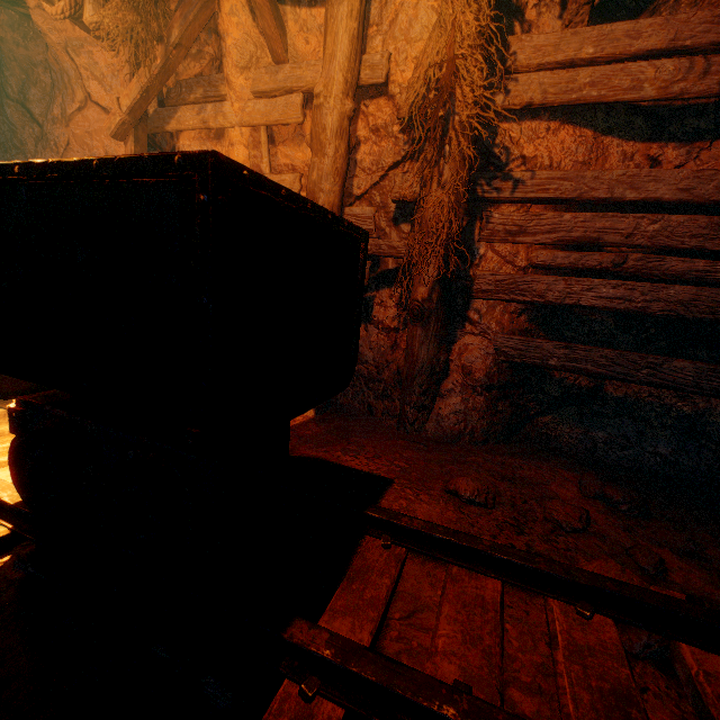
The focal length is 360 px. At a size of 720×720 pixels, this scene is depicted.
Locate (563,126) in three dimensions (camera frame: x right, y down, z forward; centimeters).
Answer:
(165, -189, 292)

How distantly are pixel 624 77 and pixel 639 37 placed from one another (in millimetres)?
245

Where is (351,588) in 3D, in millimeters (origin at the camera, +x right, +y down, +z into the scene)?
(-33, 905, 1424)

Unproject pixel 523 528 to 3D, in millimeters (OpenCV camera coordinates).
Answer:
(953, 979, 2096)

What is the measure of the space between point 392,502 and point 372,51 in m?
3.85

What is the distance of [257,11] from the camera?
331 cm

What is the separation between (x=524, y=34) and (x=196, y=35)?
3095 millimetres

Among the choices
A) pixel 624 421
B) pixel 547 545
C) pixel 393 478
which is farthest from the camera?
pixel 624 421

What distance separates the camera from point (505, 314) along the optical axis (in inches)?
124

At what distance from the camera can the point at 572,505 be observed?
7.34ft

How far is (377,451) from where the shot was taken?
2.82 m

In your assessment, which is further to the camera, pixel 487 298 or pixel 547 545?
pixel 487 298

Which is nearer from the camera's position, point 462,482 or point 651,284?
point 462,482

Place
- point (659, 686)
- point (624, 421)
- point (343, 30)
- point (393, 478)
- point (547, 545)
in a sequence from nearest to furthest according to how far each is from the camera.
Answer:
point (659, 686), point (547, 545), point (393, 478), point (343, 30), point (624, 421)

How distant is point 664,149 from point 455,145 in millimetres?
1695

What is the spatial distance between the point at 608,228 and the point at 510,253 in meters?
0.70

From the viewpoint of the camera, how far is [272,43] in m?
3.49

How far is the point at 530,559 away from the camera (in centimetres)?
155

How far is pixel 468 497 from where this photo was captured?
7.14 feet

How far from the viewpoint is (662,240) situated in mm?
2660

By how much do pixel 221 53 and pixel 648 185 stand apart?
4.14 metres

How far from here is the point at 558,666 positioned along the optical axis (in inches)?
47.2

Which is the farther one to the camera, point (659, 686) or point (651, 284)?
point (651, 284)
